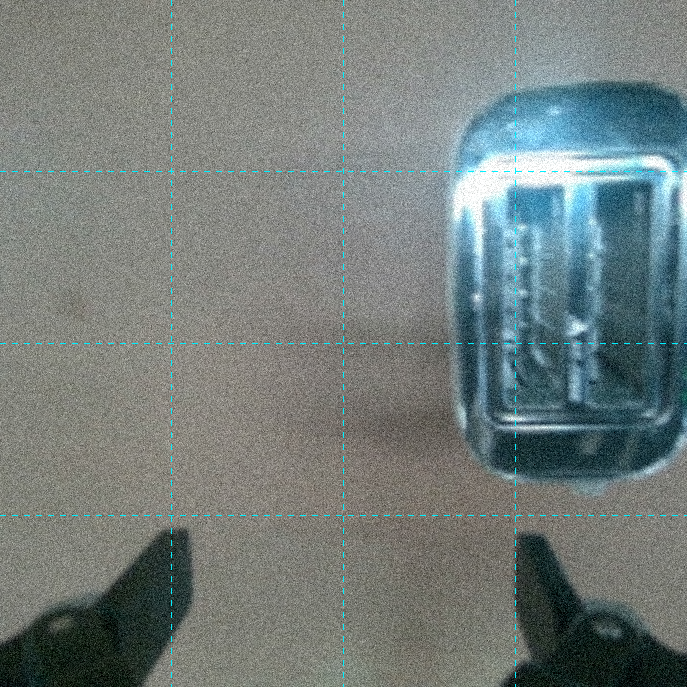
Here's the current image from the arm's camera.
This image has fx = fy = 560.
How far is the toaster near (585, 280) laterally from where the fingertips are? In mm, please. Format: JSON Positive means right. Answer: {"right_mm": 130}
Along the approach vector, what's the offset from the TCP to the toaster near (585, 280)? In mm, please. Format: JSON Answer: {"answer_mm": 186}
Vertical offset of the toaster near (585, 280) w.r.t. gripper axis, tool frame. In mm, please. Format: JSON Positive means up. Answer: {"up_mm": 79}
